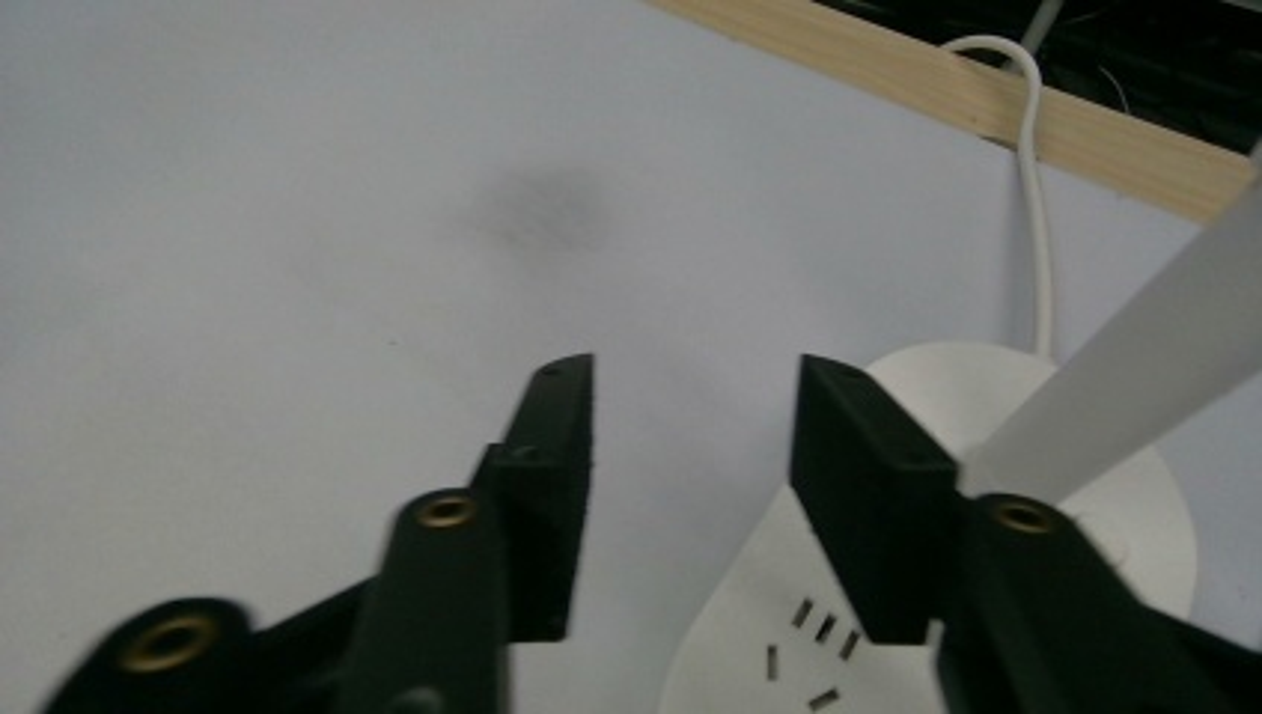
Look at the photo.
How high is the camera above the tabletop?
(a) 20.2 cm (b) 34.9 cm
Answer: a
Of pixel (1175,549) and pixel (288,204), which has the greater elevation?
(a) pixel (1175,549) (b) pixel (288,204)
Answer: a
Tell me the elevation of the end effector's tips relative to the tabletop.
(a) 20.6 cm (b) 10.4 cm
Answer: b
